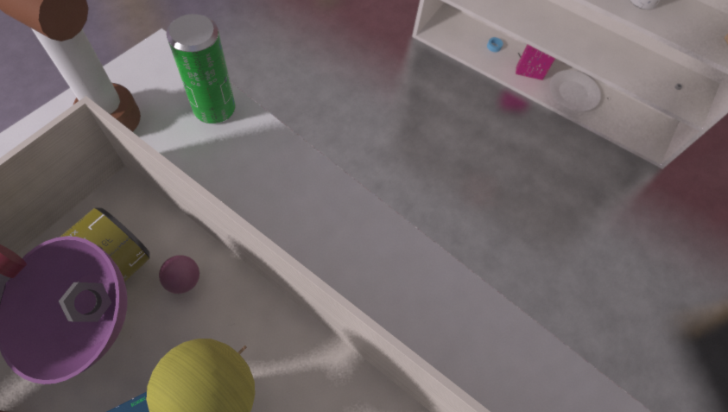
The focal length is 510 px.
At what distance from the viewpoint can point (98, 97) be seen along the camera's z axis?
0.567 metres

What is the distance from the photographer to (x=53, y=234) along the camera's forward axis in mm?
557

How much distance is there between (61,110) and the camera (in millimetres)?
633

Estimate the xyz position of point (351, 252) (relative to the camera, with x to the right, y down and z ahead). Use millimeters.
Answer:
(-15, 53, 579)

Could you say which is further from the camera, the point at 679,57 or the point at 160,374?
the point at 679,57

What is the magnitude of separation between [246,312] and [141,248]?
0.124 metres

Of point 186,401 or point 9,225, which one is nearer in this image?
point 186,401

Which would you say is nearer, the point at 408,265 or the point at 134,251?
the point at 134,251

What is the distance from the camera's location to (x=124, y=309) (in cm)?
41.7

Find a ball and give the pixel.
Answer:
(179, 274)

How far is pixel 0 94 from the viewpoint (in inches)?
58.80

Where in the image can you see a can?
(202, 66)

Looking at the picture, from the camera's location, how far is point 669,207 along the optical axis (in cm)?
150.0

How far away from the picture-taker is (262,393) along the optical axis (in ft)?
1.643

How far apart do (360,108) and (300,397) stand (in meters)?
1.181

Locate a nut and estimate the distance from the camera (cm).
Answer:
[98, 309], 43.1 cm

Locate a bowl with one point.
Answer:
[42,320]

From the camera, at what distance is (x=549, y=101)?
1.631 meters

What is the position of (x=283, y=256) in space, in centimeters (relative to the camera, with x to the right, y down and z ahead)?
(-7.0, 4.4, 44.3)

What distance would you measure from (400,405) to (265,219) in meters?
0.250

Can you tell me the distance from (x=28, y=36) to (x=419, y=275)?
1.632 m
